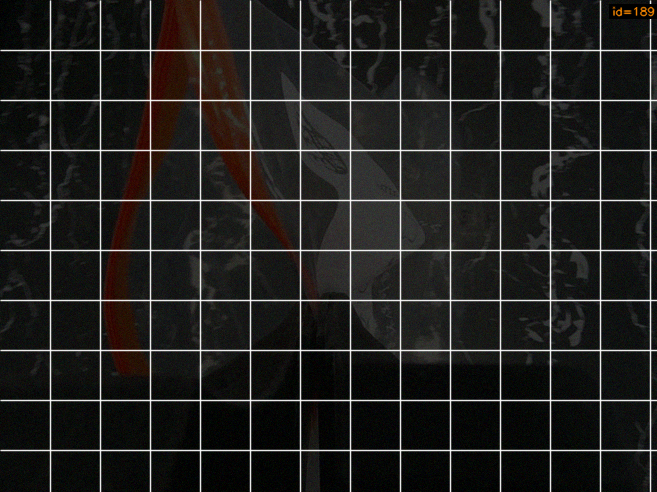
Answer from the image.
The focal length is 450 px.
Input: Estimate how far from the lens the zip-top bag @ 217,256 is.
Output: 36.1 cm.
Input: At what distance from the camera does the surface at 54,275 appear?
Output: 36.3 cm.
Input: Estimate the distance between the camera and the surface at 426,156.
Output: 36.3 cm.
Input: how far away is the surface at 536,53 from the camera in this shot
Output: 36.8 cm.
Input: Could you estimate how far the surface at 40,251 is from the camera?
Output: 36.5 cm.
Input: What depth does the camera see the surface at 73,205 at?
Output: 36.7 cm.
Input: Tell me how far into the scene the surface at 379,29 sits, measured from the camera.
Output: 37.3 cm.
